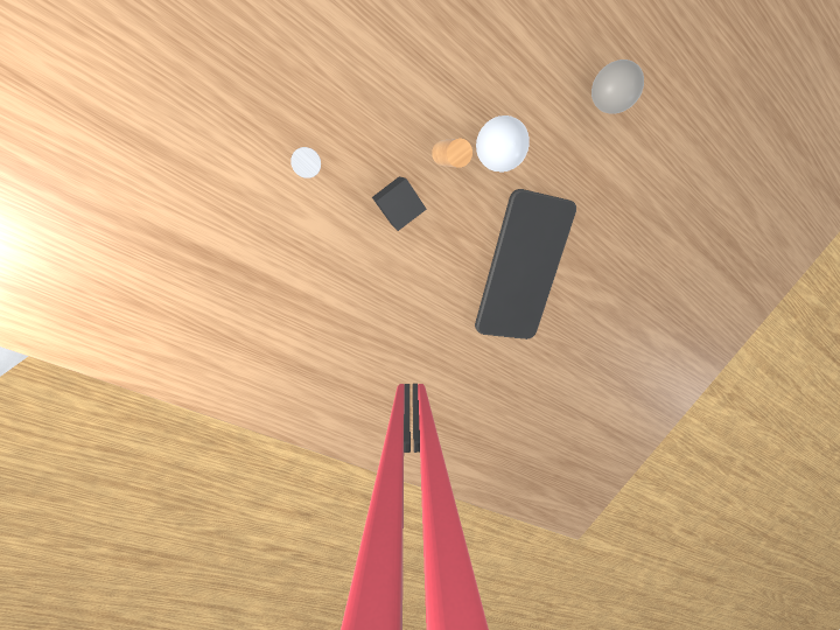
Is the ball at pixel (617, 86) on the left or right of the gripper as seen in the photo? right
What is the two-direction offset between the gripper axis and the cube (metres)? 0.007 to the left, 0.020 up
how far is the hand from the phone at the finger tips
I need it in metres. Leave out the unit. 0.286
